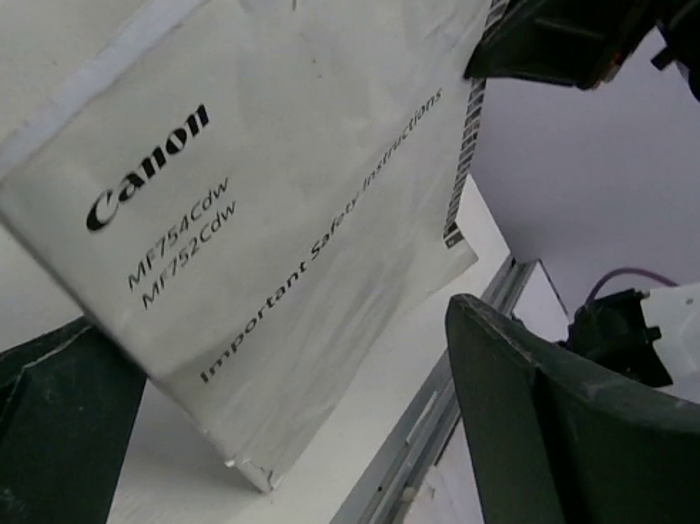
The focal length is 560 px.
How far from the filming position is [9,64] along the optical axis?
0.26 metres

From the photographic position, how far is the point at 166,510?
0.24 meters

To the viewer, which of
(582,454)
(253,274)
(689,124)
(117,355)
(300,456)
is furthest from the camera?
(689,124)

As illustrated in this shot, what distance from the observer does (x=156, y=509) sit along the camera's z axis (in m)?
0.24

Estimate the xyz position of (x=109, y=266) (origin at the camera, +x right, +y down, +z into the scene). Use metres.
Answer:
(-0.044, 0.001, 0.099)

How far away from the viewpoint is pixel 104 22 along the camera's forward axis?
0.32m

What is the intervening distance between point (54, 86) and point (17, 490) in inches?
9.86

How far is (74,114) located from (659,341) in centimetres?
51.1

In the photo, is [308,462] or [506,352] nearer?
[506,352]

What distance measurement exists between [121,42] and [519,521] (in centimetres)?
10.5

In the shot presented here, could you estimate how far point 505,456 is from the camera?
0.11m

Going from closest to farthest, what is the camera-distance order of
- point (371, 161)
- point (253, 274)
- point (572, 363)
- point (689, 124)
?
point (572, 363) → point (253, 274) → point (371, 161) → point (689, 124)

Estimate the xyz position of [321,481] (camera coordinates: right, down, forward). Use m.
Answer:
(-0.017, 0.127, 0.327)

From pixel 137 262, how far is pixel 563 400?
0.255ft

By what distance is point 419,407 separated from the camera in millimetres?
441

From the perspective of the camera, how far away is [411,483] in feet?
1.30

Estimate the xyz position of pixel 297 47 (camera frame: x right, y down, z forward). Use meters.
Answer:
(-0.012, -0.047, 0.121)

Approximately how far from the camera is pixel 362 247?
8.65 inches

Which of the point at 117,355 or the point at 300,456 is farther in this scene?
the point at 300,456

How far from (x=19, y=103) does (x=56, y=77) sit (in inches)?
1.20

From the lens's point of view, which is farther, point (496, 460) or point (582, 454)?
point (496, 460)

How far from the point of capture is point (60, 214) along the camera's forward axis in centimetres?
8.6

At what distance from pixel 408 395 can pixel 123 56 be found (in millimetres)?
382
